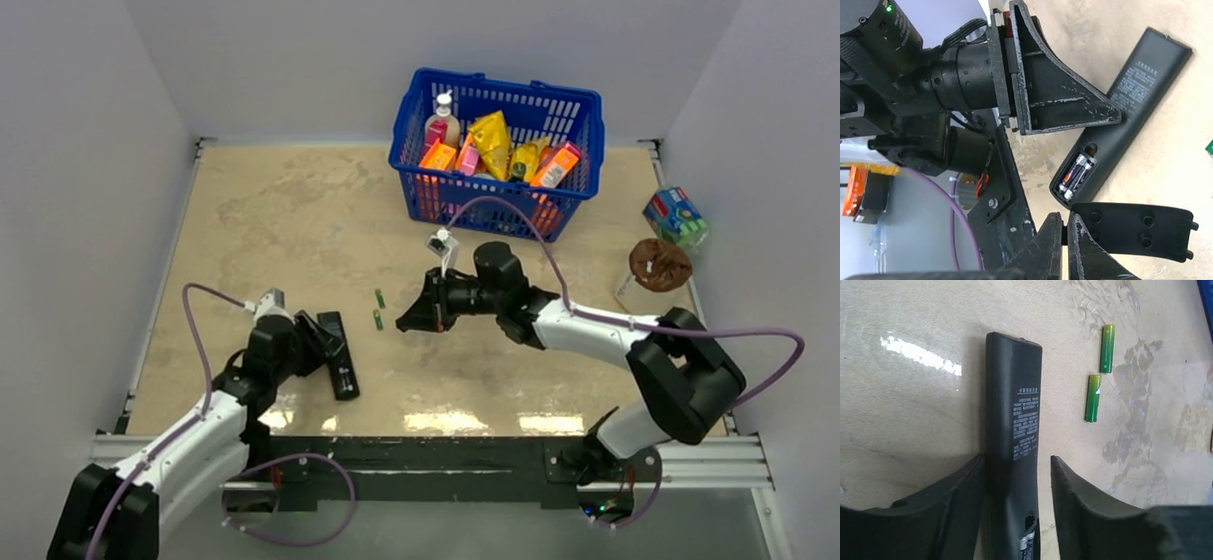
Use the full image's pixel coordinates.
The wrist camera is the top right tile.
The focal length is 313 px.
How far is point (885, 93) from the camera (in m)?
0.25
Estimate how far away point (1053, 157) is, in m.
0.37
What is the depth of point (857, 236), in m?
2.17
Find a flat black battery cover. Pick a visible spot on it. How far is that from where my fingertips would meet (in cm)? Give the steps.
Where the fingertips would meet: pixel (1066, 220), depth ≈ 14.9 cm
Flat black battery cover: pixel (1134, 229), depth ≈ 14.3 cm
Ahead = object depth - fingertip depth = 14.3 - 14.9 = -0.6 cm
Right of the fingertips ≈ 3.1 cm
Down from the fingertips ≈ 0.4 cm
Distance = √(ahead² + right² + down²) = √((-0.6)² + 3.1² + 0.4²) = 3.2 cm
